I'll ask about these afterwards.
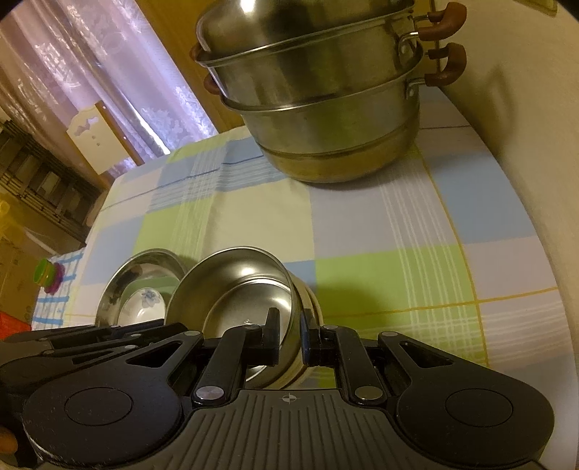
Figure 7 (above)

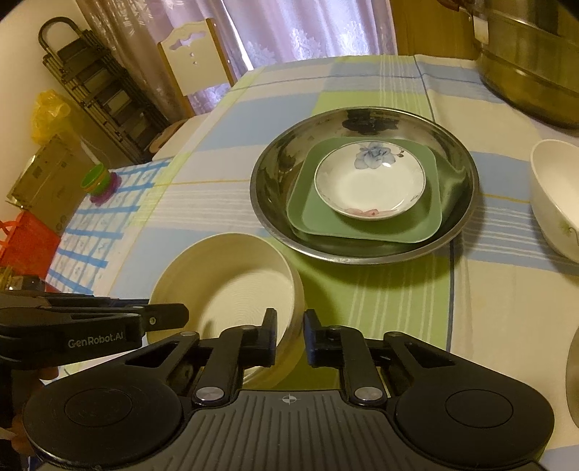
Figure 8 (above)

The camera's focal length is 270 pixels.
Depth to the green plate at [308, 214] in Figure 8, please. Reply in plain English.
The camera sees the green plate at [308, 214] in Figure 8 at a depth of 25.3 centimetres.

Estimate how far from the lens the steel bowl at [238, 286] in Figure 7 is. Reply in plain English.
The range from the camera to the steel bowl at [238, 286] in Figure 7 is 21.2 centimetres.

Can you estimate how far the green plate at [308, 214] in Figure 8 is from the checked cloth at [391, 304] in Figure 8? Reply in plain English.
The Euclidean distance from the checked cloth at [391, 304] in Figure 8 to the green plate at [308, 214] in Figure 8 measures 11.4 centimetres.

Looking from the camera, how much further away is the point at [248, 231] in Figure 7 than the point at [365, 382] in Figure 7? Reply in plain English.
The difference in camera distance, the point at [248, 231] in Figure 7 minus the point at [365, 382] in Figure 7, is 32.6 centimetres.

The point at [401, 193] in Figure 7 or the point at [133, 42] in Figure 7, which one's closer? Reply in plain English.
Between the point at [133, 42] in Figure 7 and the point at [401, 193] in Figure 7, the one that comes first in depth is the point at [401, 193] in Figure 7.

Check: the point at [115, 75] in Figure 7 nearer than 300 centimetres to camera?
Yes.

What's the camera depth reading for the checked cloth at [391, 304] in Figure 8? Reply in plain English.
The image puts the checked cloth at [391, 304] in Figure 8 at a depth of 18.8 centimetres.

